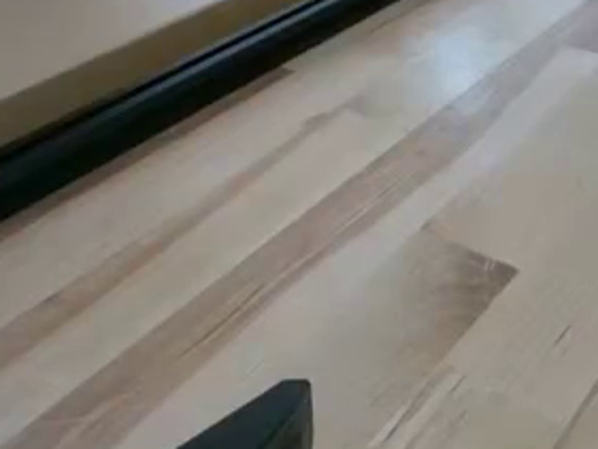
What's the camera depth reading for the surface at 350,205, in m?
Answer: roughly 0.300m
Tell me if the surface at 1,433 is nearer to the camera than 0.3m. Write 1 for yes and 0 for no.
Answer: 1
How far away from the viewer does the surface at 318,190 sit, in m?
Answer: roughly 0.311m
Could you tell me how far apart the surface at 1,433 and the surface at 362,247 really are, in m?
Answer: roughly 0.141m
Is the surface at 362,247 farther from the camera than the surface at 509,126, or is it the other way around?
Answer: the surface at 509,126
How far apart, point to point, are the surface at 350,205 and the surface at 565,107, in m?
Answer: roughly 0.132m
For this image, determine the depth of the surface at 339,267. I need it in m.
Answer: roughly 0.270m
